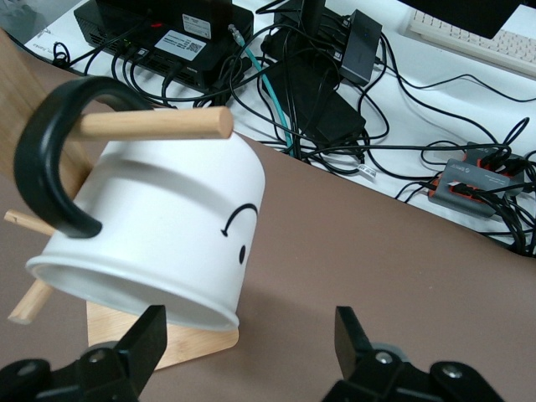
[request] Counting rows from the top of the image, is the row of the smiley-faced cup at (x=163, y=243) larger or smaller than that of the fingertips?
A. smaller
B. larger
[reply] A.
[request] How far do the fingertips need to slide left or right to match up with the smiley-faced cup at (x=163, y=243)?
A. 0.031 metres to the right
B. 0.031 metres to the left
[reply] B.
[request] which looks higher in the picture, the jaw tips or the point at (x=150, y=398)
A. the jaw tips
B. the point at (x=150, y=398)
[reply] A.
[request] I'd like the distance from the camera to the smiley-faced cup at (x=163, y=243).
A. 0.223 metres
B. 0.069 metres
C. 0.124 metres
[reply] C.
